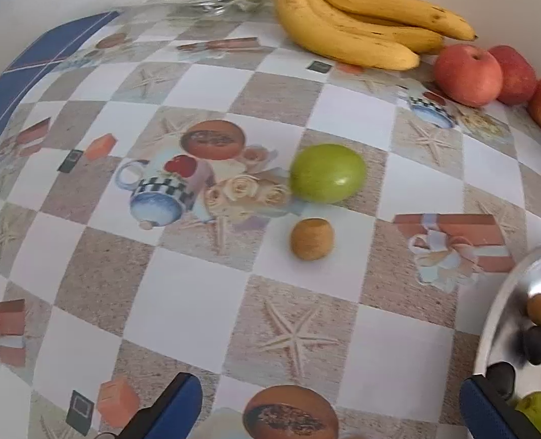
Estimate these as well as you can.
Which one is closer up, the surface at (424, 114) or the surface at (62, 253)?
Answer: the surface at (62, 253)
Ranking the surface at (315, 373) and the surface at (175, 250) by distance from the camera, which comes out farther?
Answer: the surface at (175, 250)
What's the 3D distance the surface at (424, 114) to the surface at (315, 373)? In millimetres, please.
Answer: about 239 millimetres
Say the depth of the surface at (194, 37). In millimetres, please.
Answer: about 325 millimetres
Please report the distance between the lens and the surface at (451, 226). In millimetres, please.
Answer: about 196 millimetres
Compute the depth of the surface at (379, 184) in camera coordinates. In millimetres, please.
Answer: about 212 millimetres
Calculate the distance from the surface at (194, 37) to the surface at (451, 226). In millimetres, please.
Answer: about 346 millimetres
